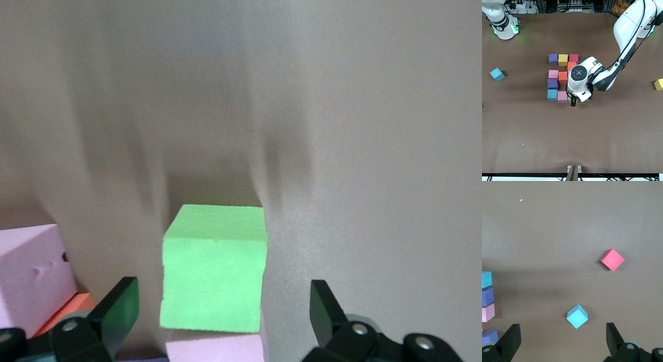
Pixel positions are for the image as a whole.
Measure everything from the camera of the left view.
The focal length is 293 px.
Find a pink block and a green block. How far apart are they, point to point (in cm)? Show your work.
Pink block: at (215, 348), depth ≈ 17.1 cm
Green block: at (215, 267), depth ≈ 15.4 cm
Offset in the image plane ≈ 5.3 cm
Depth offset = 17.1 - 15.4 = 1.7 cm
Distance = sqrt(offset in the image plane^2 + depth offset^2) = sqrt(5.3^2 + 1.7^2) = 5.6 cm
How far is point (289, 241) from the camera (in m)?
0.22
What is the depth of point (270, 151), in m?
0.21
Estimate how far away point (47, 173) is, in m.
0.22
